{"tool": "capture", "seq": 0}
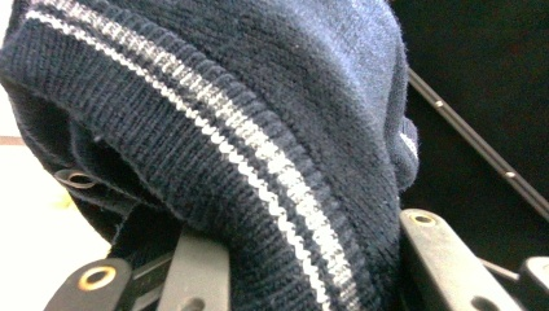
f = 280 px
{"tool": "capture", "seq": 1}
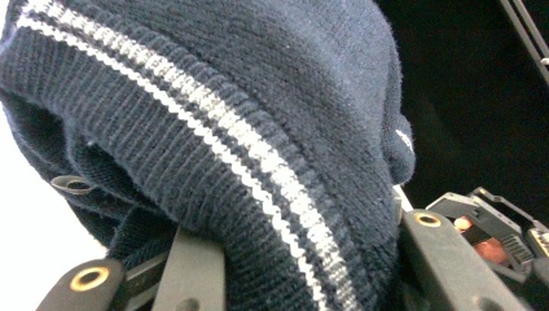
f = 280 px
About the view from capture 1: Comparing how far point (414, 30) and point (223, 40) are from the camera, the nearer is point (223, 40).
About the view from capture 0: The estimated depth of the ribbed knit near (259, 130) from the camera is 6.3 centimeters.
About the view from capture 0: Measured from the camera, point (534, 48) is 101.8 centimeters away.
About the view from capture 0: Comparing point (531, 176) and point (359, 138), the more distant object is point (531, 176).
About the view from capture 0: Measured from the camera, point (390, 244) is 6.8 centimeters away.
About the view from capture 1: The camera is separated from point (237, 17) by 6.3 centimeters.
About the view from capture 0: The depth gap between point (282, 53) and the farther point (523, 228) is 102.8 centimeters.
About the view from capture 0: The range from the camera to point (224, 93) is 6.3 centimeters.
